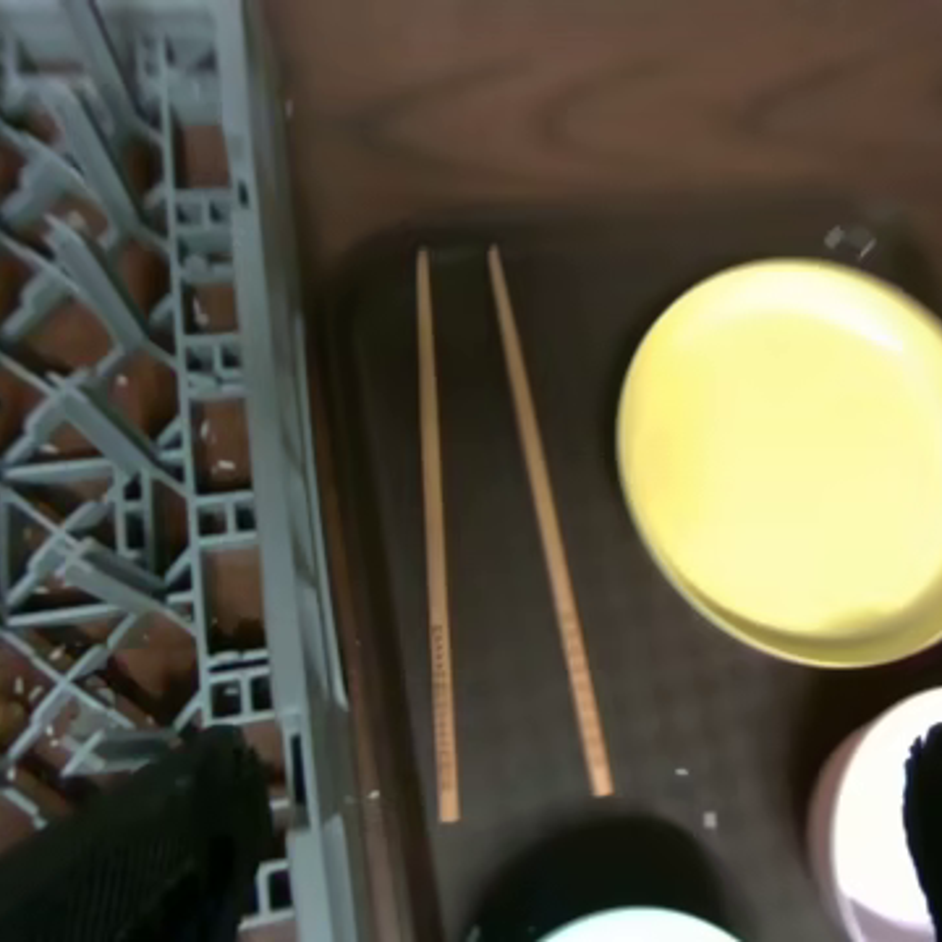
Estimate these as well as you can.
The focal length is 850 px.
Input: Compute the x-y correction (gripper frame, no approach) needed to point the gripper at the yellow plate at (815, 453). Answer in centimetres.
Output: 11.0 centimetres to the right and 9.2 centimetres down
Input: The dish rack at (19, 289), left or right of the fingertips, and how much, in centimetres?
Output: 21.9 centimetres to the left
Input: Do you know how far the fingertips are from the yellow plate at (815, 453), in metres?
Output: Approx. 0.318 metres
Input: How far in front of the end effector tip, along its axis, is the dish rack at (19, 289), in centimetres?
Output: Approx. 26.0 centimetres
